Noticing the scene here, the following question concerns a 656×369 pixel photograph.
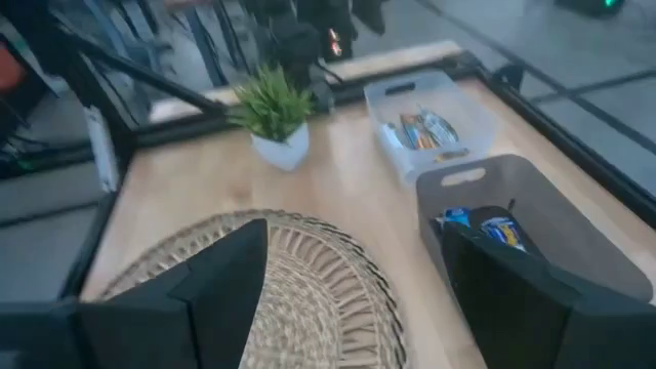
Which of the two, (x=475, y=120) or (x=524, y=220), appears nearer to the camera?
(x=524, y=220)

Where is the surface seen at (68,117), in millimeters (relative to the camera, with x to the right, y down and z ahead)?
(-2095, -542, 2661)

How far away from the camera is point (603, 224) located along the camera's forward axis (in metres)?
0.40

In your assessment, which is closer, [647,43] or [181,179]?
[181,179]

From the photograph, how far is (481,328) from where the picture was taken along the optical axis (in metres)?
0.09

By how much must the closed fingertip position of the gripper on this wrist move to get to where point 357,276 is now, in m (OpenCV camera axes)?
(0.026, 0.090, 0.283)

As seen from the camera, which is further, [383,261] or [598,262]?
[383,261]

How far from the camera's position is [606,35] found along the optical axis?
2.56 m

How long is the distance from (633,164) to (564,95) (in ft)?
2.19

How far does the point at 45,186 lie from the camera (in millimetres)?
615

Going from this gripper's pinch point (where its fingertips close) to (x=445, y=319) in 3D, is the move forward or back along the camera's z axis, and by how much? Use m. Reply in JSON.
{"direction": "forward", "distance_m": 0.239}

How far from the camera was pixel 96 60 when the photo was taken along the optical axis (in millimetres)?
534

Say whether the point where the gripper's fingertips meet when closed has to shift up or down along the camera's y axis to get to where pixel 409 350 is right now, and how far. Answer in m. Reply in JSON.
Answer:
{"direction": "down", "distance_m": 0.148}

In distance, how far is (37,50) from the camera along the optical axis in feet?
1.64

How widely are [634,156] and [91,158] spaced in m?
2.22

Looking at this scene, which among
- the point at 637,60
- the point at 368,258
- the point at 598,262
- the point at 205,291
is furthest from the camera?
the point at 637,60

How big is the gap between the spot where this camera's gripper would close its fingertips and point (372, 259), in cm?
31.1

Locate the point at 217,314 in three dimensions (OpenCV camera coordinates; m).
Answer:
(-0.022, 0.027, 0.068)

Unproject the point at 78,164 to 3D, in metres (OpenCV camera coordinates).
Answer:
(-0.491, -0.039, 0.650)

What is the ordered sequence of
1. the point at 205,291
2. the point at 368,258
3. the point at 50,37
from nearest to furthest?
the point at 205,291 → the point at 368,258 → the point at 50,37

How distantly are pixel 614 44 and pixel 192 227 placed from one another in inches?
127.58

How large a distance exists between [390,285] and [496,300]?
319mm

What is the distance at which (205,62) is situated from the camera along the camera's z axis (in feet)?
6.15

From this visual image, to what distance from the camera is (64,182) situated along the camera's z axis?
61.3 centimetres

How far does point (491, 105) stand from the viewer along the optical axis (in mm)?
615

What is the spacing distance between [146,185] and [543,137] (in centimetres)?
67.5

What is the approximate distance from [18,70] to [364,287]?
345.4cm
